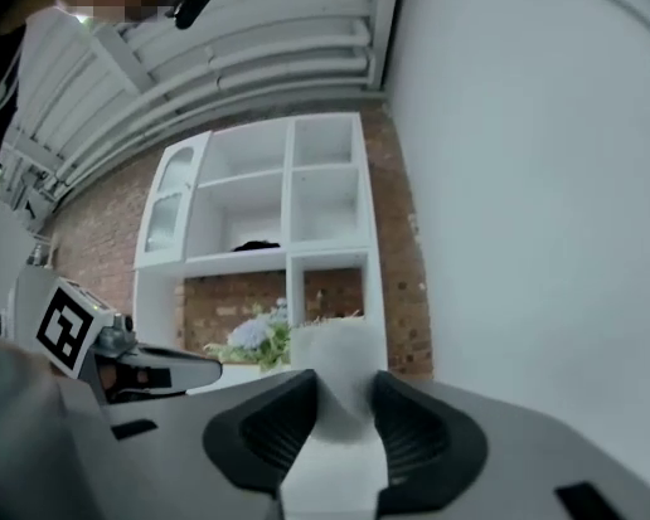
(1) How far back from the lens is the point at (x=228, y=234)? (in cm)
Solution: 90.8cm.
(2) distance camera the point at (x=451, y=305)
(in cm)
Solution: 62.2cm.
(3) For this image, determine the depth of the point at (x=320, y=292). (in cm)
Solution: 85.0cm.
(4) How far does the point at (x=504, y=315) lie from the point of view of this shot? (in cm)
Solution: 36.0cm.
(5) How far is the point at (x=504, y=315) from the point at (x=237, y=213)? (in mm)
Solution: 1139mm.
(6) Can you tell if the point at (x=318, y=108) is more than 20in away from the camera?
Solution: Yes.
